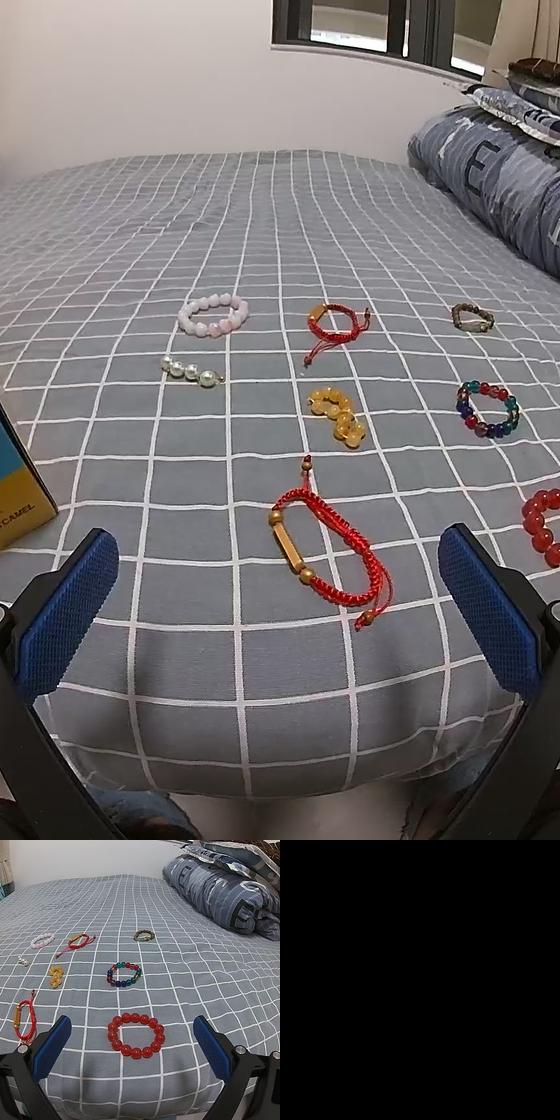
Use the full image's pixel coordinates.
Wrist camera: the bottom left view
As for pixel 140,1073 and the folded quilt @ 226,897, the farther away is the folded quilt @ 226,897.
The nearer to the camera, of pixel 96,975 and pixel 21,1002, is pixel 21,1002.
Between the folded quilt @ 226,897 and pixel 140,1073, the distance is 60 centimetres.
